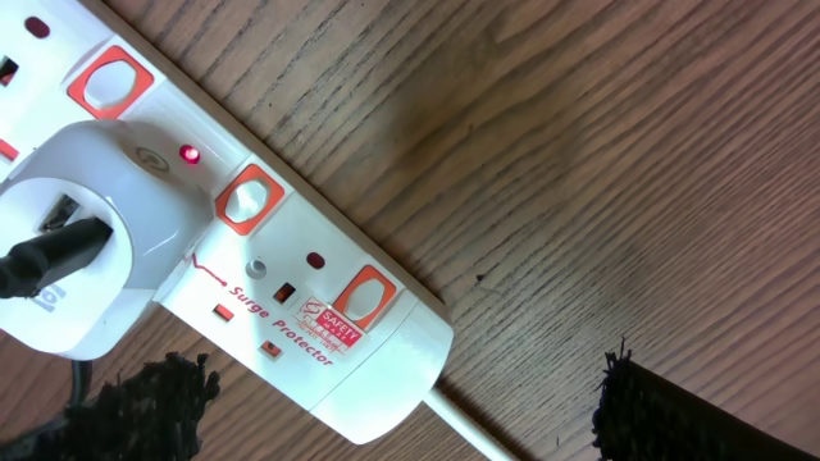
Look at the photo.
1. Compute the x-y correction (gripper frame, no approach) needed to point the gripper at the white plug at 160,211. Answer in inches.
It's 2.6 in left and 1.1 in up.
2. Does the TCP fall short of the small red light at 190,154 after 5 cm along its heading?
Yes.
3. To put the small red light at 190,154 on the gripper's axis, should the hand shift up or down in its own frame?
You'd move up.
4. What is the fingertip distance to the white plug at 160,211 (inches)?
roughly 3.1 in
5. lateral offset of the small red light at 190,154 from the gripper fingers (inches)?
From here, 2.8 in left.
